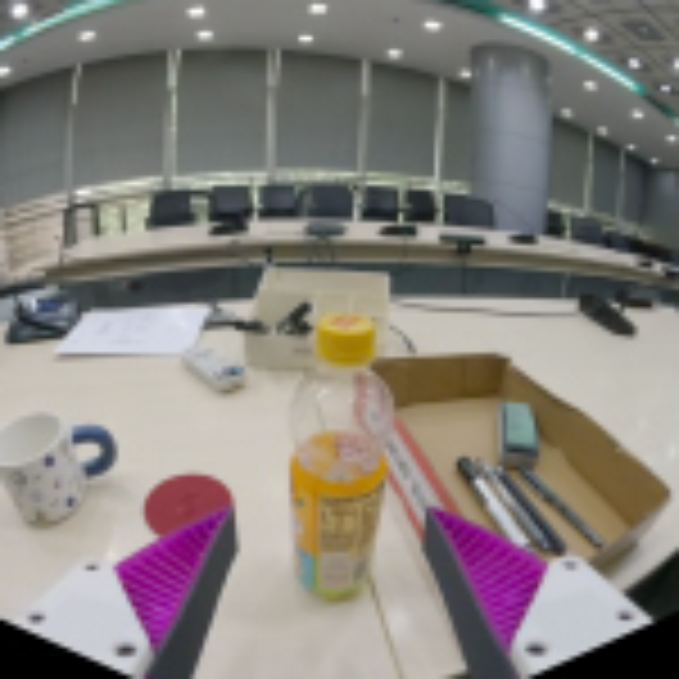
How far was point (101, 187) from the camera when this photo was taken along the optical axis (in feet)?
13.92

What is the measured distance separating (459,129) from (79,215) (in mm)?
5894

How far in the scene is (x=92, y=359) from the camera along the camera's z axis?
24.06 inches

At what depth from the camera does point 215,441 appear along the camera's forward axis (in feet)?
1.43

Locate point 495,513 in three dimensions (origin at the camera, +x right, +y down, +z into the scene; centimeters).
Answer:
(14.5, 15.8, 31.9)

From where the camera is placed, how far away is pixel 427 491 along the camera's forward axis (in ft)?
1.01

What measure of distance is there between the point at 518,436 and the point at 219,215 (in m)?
4.34

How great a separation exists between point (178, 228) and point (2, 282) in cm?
387.3

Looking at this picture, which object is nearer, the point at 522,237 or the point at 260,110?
the point at 522,237

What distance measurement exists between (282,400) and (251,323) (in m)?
0.13

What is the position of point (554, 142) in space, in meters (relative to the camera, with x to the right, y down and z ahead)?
(3.974, -3.716, 5.844)

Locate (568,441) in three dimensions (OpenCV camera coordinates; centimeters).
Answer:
(27.5, 11.7, 40.5)

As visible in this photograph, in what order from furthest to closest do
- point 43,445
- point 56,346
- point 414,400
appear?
1. point 56,346
2. point 414,400
3. point 43,445

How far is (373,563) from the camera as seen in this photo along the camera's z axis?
28.8 centimetres

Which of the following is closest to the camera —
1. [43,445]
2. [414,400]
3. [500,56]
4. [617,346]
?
[43,445]

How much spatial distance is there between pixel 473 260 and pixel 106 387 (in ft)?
6.38

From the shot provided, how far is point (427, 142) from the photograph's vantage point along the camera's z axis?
564.9 centimetres

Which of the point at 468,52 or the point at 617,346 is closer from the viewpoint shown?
the point at 617,346

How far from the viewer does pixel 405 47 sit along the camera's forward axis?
410.5cm

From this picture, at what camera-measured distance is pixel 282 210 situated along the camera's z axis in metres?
4.88

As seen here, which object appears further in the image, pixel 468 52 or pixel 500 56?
pixel 468 52

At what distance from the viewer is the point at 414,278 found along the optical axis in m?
3.38

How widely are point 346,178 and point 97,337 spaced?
5378 mm
